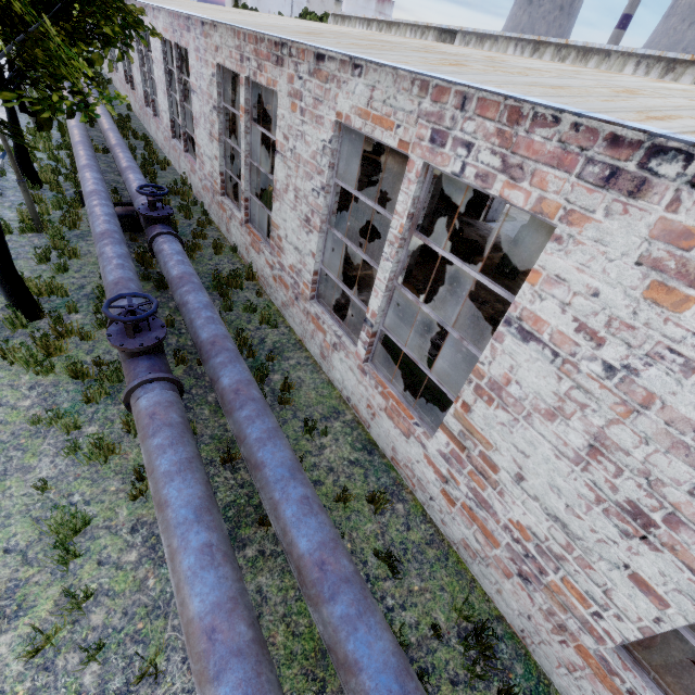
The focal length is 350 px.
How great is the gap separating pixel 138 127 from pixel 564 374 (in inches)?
917

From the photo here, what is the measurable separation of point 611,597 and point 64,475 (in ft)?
21.3

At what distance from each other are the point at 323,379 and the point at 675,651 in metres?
6.25

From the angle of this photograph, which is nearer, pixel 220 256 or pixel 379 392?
pixel 379 392

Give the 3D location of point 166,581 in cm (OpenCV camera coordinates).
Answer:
(-211, 273, 405)

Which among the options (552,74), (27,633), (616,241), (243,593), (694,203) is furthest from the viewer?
(552,74)

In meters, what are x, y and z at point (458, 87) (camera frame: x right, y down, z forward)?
(1.08, -2.52, 3.37)

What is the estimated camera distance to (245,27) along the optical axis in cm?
629

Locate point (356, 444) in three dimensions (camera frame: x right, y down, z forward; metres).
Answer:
(0.16, 1.68, 5.99)

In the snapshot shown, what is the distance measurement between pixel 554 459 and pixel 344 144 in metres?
5.12

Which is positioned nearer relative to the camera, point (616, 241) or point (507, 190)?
point (616, 241)

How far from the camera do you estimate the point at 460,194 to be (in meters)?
17.4

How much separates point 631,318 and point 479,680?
4.23 metres

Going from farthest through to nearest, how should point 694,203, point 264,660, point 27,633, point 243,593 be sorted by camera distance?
point 27,633, point 243,593, point 264,660, point 694,203

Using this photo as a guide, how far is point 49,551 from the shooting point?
160 inches

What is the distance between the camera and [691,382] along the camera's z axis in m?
2.43

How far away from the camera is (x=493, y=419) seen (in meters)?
3.90

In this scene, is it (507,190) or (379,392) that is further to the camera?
(379,392)

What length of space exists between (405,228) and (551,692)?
5699 mm

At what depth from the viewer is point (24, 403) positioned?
539 centimetres

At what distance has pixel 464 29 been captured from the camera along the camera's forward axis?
25.2 m

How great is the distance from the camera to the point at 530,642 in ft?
13.7

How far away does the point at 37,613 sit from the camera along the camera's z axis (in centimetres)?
365
